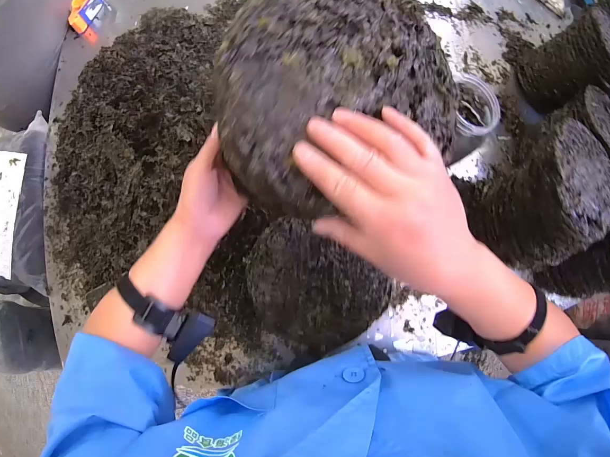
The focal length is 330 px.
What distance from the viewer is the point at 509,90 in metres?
0.692

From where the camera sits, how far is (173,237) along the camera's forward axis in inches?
12.38

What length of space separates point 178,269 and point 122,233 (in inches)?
15.28

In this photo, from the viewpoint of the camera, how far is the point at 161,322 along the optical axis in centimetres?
30.6

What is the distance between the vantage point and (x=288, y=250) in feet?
1.529

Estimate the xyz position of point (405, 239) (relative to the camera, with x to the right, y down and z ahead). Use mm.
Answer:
(66, 8, 205)

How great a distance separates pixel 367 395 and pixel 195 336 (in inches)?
7.49

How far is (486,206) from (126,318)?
2.099 ft

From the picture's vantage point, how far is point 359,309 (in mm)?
457

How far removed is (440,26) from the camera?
27.46 inches

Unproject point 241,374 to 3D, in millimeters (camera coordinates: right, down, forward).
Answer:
(-130, 315, 635)

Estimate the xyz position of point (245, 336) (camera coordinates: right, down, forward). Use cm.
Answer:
(-11.9, 22.3, 63.2)

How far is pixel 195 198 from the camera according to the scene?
0.321 meters

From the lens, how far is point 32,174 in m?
0.601

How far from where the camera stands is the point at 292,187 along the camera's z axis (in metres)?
0.227

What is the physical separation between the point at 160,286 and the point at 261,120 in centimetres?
19.9

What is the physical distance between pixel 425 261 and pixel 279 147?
0.129m

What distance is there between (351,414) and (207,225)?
23.3 centimetres
